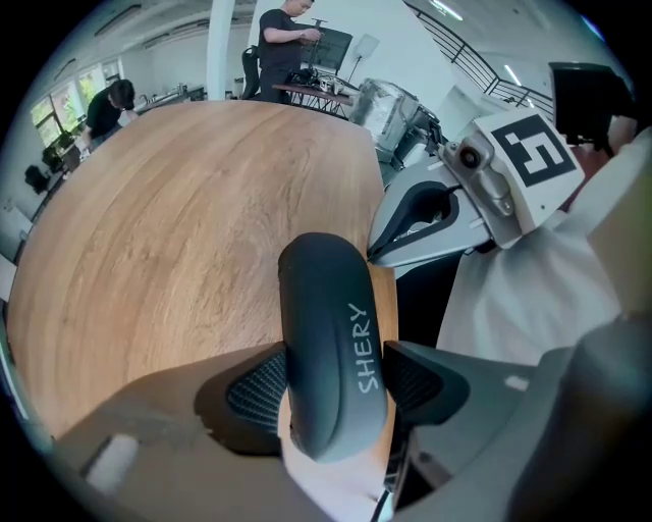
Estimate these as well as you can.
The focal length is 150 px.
How much extra depth does the spot at pixel column 238, row 145 have over the case at pixel column 327, row 305? 0.141 meters.
I'm trying to tell which is farther from the camera, the spot at pixel column 322, row 167 or the spot at pixel column 273, row 279. The spot at pixel column 322, row 167.
Estimate the camera's range to the spot at pixel column 256, row 322. 0.131 meters.
How far is the spot at pixel column 286, row 328 from me, looking through this camera? 0.088 meters.
the camera and the spot at pixel column 320, row 149 more than 0.2 meters apart? Yes.
Determine whether the spot at pixel column 421, row 188 is located at a distance greater than 0.2 meters from the camera. No.
Distance of the case at pixel column 327, row 305 relative to the spot at pixel column 286, row 328? 0.030 meters.
